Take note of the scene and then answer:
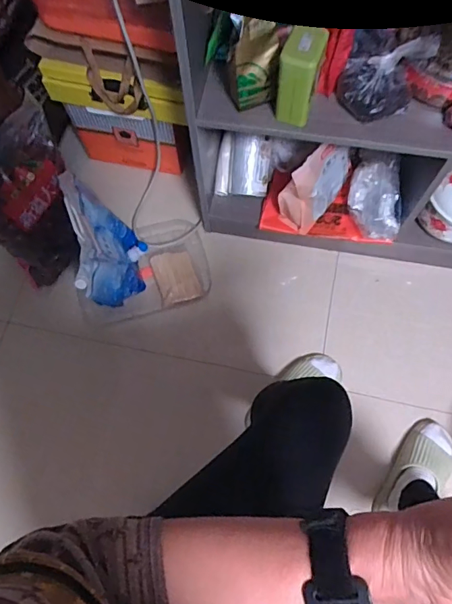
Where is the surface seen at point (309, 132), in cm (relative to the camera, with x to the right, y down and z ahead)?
(15.5, -31.3, 82.5)

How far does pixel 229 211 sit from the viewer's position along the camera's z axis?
43.43 inches

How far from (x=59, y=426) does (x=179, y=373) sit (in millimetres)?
314

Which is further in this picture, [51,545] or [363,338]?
[363,338]

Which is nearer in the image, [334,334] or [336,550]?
[336,550]

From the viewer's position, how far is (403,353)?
1091mm

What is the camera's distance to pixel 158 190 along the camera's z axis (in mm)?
1209

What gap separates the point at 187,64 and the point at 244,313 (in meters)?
0.617

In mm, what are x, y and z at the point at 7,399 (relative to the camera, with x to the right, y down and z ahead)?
(-529, 235, 1081)

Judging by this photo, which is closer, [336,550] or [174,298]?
[336,550]

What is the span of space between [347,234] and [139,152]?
586mm

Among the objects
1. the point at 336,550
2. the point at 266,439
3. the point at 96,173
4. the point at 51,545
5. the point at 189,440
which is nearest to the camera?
the point at 336,550

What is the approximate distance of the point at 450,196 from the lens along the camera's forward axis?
973 mm

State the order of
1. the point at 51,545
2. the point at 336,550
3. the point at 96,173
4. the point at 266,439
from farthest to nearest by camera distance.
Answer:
the point at 96,173, the point at 266,439, the point at 51,545, the point at 336,550

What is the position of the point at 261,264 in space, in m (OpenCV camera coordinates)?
(0.093, -0.098, 1.177)

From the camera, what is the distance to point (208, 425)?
1.114 m

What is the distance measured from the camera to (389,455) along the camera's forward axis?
993 millimetres

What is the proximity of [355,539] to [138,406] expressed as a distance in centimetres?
91.0

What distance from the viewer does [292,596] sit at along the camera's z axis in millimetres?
251

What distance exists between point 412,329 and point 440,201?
1.046 feet

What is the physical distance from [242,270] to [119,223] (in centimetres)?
33.2

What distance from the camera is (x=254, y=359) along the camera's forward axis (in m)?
1.116

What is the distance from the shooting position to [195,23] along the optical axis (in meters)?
0.678
